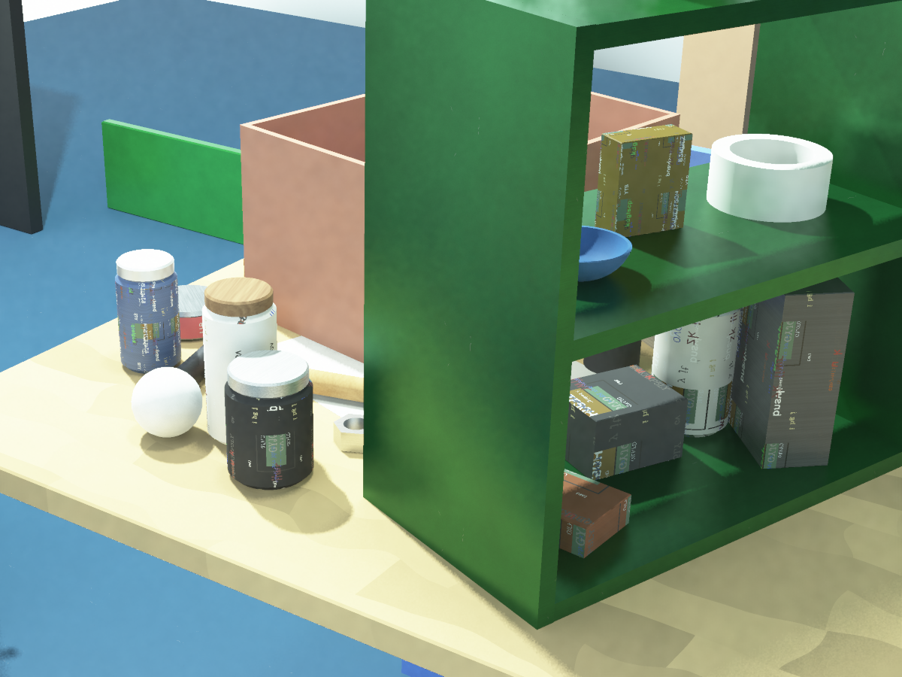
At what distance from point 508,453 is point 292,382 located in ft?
0.824

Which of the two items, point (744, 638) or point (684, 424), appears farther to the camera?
point (684, 424)

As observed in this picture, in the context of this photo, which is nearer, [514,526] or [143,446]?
[514,526]

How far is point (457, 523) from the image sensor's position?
46.96 inches

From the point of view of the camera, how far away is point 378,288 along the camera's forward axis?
120.7 centimetres

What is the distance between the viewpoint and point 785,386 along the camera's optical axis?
4.292 ft

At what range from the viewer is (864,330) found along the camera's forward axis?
4.577 feet

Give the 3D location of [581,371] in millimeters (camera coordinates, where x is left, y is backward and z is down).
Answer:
(-139, -1557, 35)

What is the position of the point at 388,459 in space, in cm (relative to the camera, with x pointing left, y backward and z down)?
(5.3, -125.7, 10.4)

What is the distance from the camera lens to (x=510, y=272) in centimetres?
105.7

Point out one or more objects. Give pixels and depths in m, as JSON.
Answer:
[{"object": "jar", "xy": [147, 311], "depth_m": 1.485}, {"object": "box", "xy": [623, 422], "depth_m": 1.304}]

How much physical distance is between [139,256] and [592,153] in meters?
0.490

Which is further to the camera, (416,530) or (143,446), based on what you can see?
(143,446)

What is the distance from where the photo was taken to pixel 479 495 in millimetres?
1157

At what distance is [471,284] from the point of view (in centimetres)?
109.9

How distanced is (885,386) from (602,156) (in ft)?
1.263

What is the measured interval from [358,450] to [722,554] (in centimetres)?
35.6

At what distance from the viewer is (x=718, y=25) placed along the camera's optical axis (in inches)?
40.20
